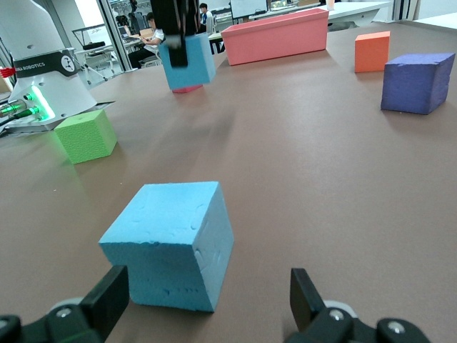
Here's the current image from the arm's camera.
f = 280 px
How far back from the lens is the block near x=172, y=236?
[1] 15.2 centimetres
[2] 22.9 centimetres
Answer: 1
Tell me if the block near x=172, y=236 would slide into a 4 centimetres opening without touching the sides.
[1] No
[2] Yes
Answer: 1
